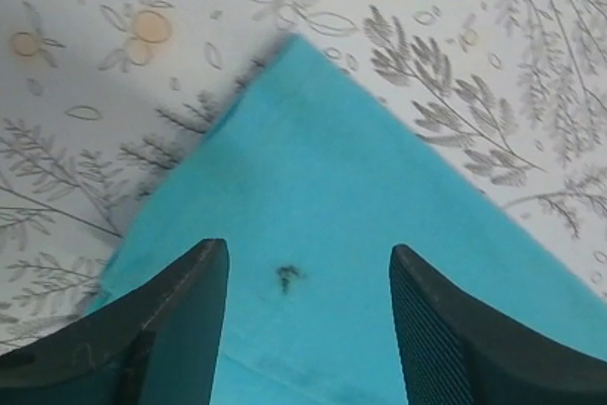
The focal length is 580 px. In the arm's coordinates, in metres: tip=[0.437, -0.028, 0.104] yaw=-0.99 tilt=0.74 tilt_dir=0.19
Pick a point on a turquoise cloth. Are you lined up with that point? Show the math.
Turquoise cloth: at (312, 180)
Spot straight below the gripper: (233, 189)
Gap right in the picture ~ 0.034 m
Gap up in the picture ~ 0.002 m
Picture right, in the arm's axes = (cos(yaw), sin(yaw)) = (cos(-0.99), sin(-0.99)) = (0.549, -0.836)
Picture up, in the arm's axes = (-sin(yaw), cos(yaw)) = (0.836, 0.549)
Move = gap right * picture right + gap up * picture up = 0.034 * (0.549, -0.836) + 0.002 * (0.836, 0.549) = (0.020, -0.027) m
Goal = tip + move = (0.437, -0.028) + (0.020, -0.027) = (0.457, -0.055) m
Length of the move = sqrt(0.020**2 + (-0.027)**2) = 0.034 m
Lined up (within 0.02 m)? 0.034 >= 0.02, so no
